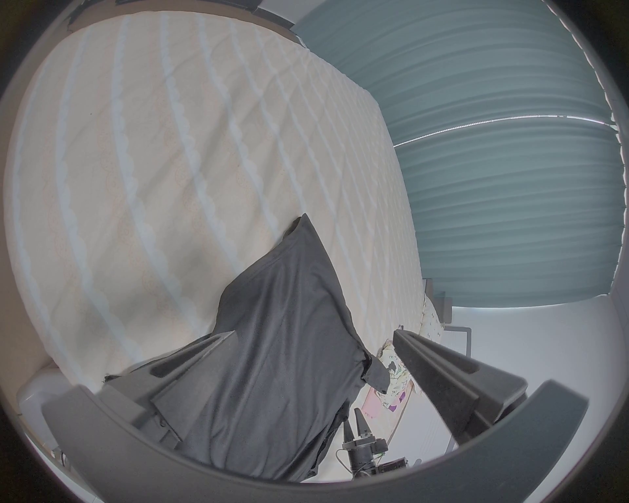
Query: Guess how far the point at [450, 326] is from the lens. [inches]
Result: Roughly 50.0 inches from the viewpoint.
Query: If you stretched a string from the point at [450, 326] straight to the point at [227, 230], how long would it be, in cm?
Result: I'd say 193.8 centimeters.
